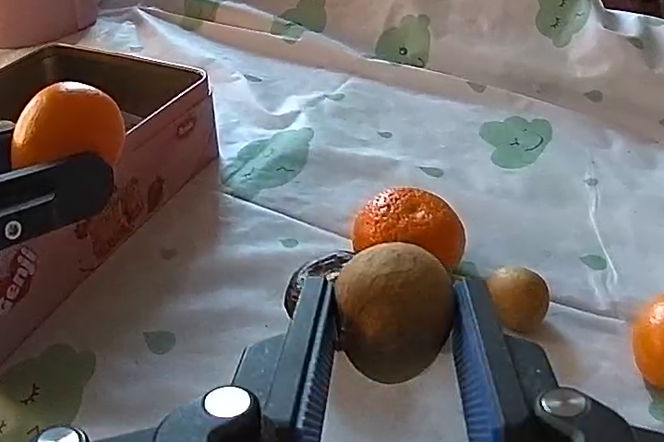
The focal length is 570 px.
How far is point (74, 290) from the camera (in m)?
0.218
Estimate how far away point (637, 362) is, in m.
0.194
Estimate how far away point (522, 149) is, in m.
0.338
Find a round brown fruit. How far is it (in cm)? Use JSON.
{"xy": [393, 292], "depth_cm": 10.7}
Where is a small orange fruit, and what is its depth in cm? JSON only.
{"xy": [70, 117], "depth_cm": 14.5}
